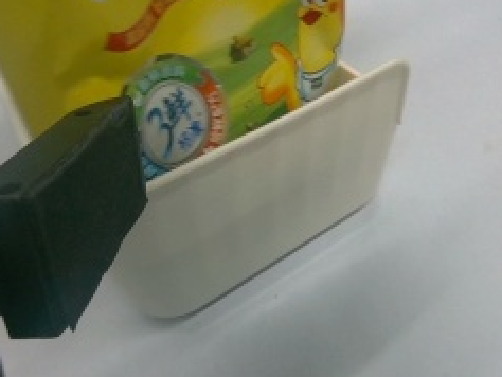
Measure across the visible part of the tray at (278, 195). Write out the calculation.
Real span ≈ 12.9 cm
Edges: (118, 280), (403, 104)
Apparent span = √((403 - 118)² + (280 - 104)²) = 335 px
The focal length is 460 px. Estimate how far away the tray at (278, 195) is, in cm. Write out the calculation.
Distance from the camera = focal length · real span / apparent span = 460 · 12.9 / 335 = 17.7 cm
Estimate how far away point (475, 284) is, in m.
0.20
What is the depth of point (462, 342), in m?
0.18
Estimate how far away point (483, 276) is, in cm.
20.0
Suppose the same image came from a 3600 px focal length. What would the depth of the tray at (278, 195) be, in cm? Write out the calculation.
Distance from the camera = focal length · real span / apparent span = 3600 · 12.9 / 335 = 138.6 cm
